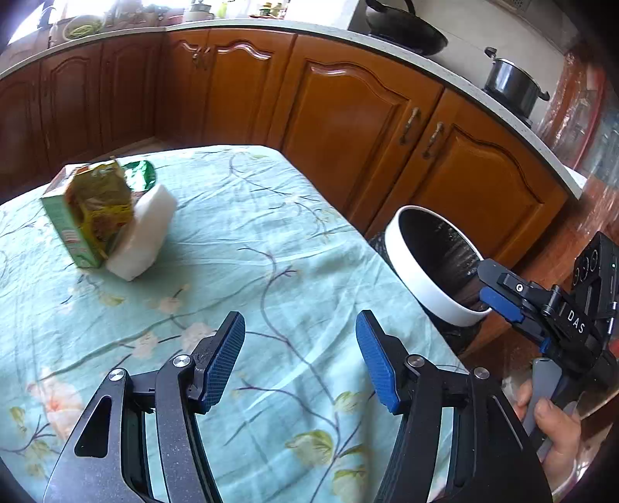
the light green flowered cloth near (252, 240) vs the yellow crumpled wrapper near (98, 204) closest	yellow crumpled wrapper
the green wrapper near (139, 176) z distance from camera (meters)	0.20
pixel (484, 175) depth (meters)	0.44
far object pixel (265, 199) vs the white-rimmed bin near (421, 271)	pixel (265, 199)
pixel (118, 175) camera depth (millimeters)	131
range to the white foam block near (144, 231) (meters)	0.15
